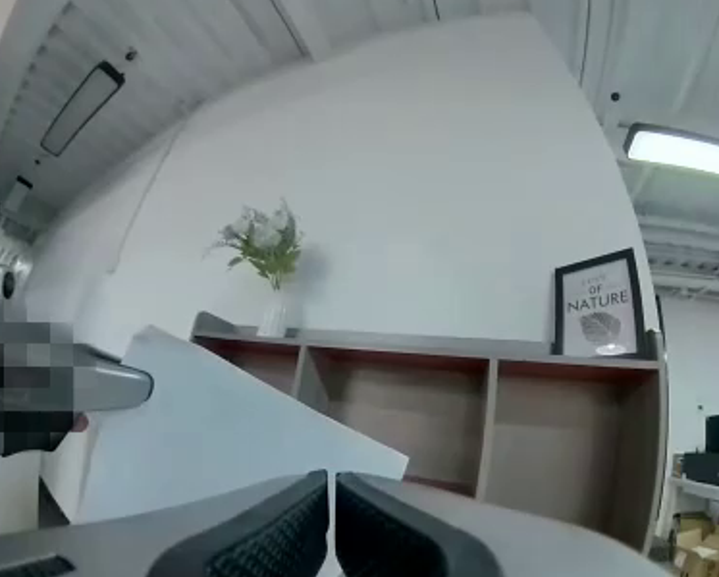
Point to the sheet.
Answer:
(214, 412)

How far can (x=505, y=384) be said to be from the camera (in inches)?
19.56

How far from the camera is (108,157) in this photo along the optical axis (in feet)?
6.736

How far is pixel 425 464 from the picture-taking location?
1.581ft

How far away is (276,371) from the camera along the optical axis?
652mm

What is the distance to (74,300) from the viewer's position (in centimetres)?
131.1

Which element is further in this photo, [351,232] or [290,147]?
[290,147]

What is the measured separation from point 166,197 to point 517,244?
4.893 feet

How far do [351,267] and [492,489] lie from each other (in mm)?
558

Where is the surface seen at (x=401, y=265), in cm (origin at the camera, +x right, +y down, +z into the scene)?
(9.8, -5.4, 67.6)

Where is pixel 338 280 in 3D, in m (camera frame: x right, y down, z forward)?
(-0.051, -0.019, 0.715)

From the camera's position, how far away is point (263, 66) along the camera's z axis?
5.065 ft

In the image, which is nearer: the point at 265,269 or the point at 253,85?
the point at 265,269

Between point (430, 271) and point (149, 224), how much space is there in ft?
4.398

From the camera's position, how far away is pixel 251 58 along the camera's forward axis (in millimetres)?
1494

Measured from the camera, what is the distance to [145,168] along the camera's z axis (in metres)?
1.601

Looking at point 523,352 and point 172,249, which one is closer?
point 523,352

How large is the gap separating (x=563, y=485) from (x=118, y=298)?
5.383ft
